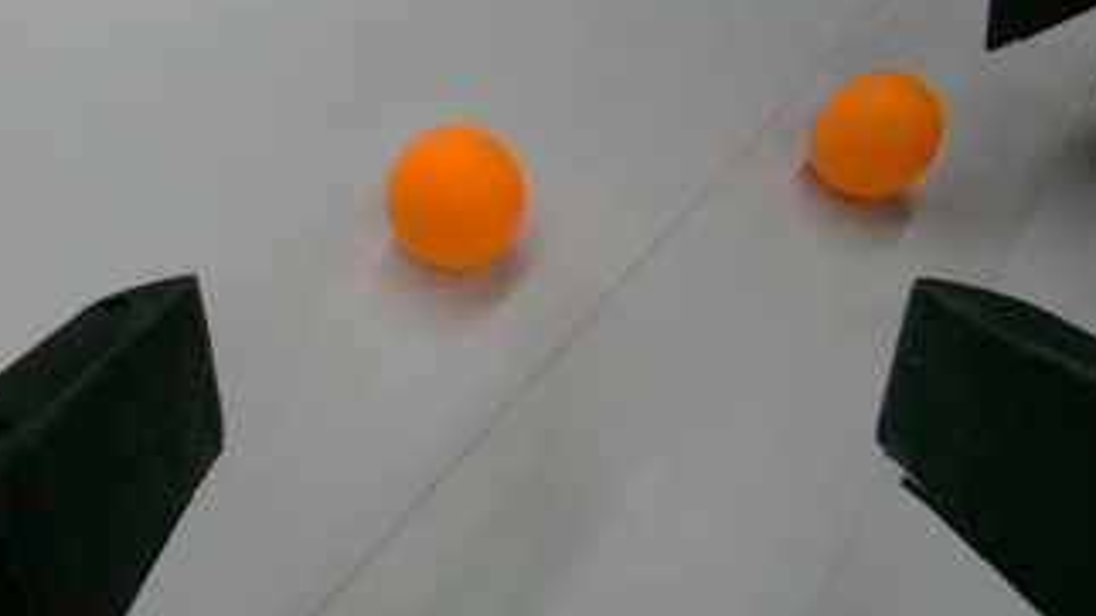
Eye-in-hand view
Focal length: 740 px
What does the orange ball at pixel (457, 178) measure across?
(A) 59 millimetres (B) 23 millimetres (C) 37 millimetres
(C)
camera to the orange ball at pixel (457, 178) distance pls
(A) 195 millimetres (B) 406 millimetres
(A)
